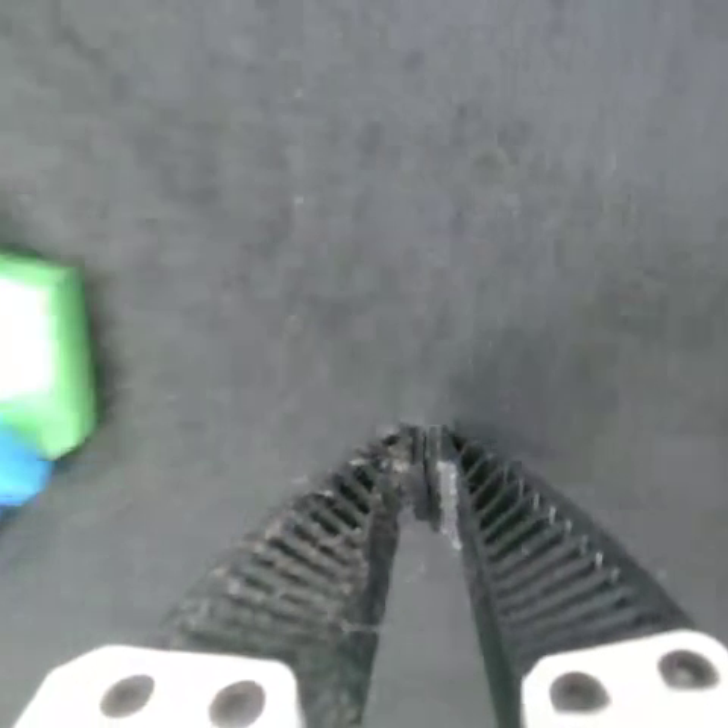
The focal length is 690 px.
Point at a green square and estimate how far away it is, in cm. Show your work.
Location: (35, 352)
Edges: (42, 260), (42, 457)
Apparent span = 457 - 260 = 197 px
Real span ≈ 3.8 cm
Distance = focal length * real span / apparent span = 690 * 3.8 / 197 = 13.3 cm
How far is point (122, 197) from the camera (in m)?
0.116
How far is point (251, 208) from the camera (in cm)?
11.7
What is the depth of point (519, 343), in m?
0.128
